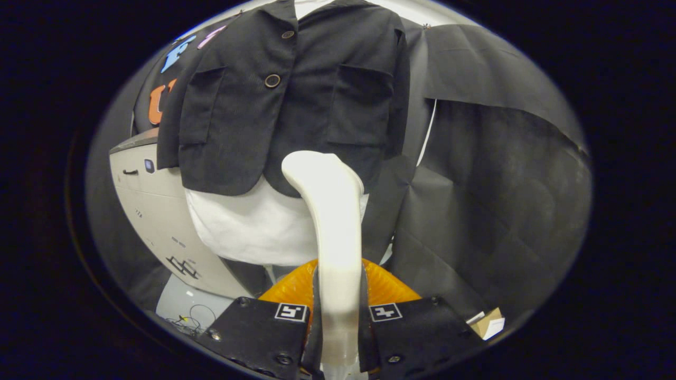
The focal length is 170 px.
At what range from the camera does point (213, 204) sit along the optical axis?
0.728 feet

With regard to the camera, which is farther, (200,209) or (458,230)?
(458,230)

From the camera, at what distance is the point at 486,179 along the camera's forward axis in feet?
1.507

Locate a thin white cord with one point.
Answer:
(428, 132)

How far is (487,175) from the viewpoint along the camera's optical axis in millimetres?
453

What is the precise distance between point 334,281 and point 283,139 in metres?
0.203

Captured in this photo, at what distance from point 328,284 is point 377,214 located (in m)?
0.777

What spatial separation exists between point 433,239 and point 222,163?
85.4 cm

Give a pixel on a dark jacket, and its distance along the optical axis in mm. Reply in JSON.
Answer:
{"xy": [285, 95], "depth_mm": 185}

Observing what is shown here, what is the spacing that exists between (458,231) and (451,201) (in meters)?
0.158

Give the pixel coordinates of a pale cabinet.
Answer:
(153,206)

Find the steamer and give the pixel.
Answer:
(330, 211)

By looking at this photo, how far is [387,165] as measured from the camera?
2.478 ft

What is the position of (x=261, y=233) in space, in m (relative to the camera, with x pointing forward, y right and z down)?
(0.261, -0.139, 0.080)

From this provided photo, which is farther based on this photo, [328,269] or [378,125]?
[378,125]

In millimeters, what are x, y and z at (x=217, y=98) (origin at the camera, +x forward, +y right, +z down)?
(155, -184, -158)

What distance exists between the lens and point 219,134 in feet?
0.595

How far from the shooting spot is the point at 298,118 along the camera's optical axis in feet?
0.666

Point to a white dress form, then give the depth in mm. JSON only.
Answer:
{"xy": [248, 227], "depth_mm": 252}

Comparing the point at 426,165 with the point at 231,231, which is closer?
the point at 231,231

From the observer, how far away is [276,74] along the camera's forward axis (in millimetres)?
163

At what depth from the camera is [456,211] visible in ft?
2.027
